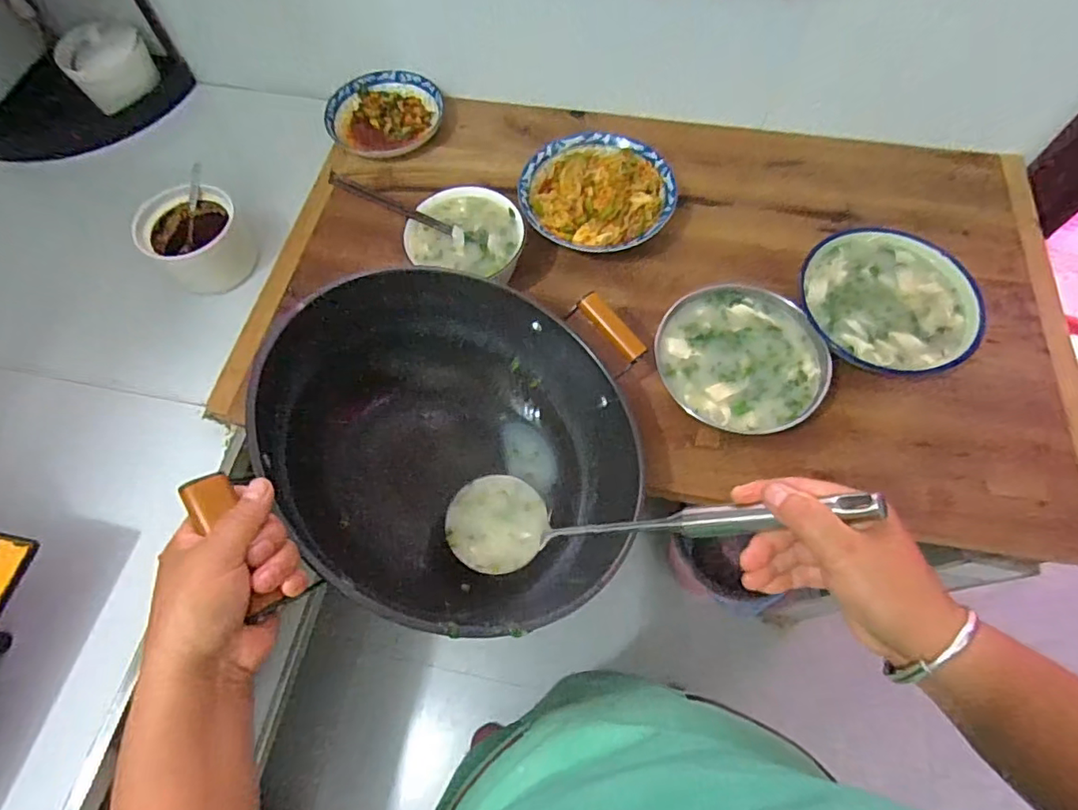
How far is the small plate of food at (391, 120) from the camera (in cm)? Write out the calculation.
Endpoints: (323, 115), (443, 115)
True size ≈ 18.7 cm
Size in pixels = 443 - 323 = 120 px
Focal length ≈ 550 px
Depth = focal length · true size / size in pixels = 550 · 18.7 / 120 = 85.7 cm
